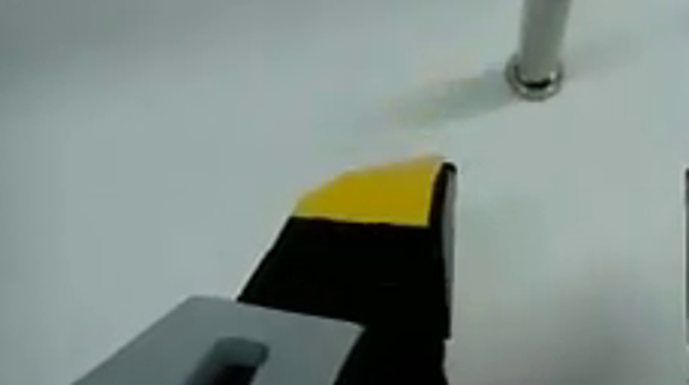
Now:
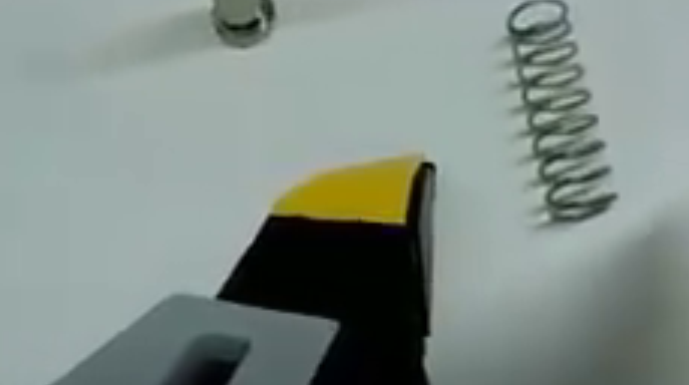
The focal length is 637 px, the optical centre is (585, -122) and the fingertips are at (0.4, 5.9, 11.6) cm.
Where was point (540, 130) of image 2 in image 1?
out of view
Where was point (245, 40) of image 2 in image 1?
[539, 95]
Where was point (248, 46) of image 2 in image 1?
[542, 100]
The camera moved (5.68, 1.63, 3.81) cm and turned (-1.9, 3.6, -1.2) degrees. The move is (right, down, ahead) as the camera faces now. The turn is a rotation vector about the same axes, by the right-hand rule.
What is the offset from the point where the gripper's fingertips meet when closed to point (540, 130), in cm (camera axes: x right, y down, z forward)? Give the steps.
Match in image 1: out of view, so can't triangulate
Estimated depth ≈ 14.0 cm
Right of the camera ≈ -1.0 cm
Down from the camera ≈ 5.9 cm
Offset = (right, down, depth) - fingertips = (-1.0, 5.9, 14.0) - (0.4, 5.9, 11.6) = (-1.4, 0.0, 2.4) cm
Would closing now pinch that exact spot? no
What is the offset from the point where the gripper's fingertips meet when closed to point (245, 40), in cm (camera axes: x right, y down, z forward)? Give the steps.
Match in image 1: (539, 95)
Lens distortion: too large to triangulate
Estimated depth ≈ 13.7 cm
Right of the camera ≈ -8.3 cm
Down from the camera ≈ 4.0 cm
Offset = (right, down, depth) - fingertips = (-8.3, 4.0, 13.7) - (0.4, 5.9, 11.6) = (-8.7, -1.9, 2.1) cm
Would closing now pinch that exact spot? no
